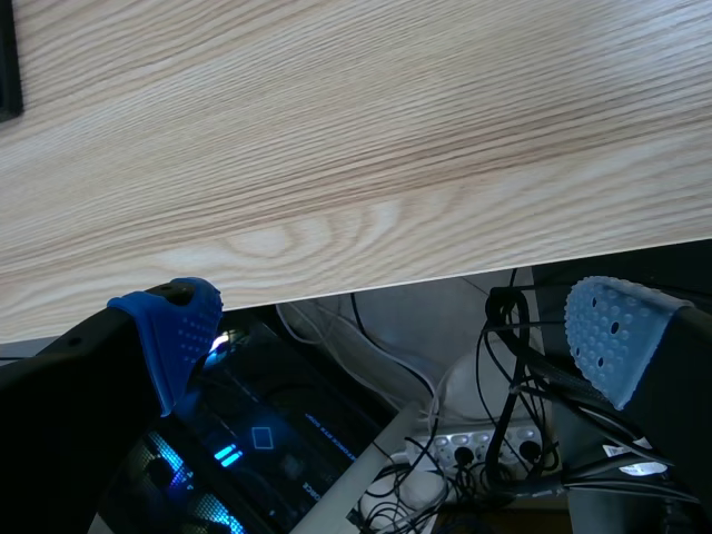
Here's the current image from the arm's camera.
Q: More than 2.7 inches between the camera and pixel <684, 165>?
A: Yes
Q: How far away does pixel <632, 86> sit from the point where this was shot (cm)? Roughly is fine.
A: 14 centimetres
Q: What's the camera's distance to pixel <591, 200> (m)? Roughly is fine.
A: 0.15 metres
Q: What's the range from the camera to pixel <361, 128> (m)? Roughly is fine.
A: 0.18 metres
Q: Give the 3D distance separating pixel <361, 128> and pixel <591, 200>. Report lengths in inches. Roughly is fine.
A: 4 inches
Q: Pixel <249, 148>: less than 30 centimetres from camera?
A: Yes
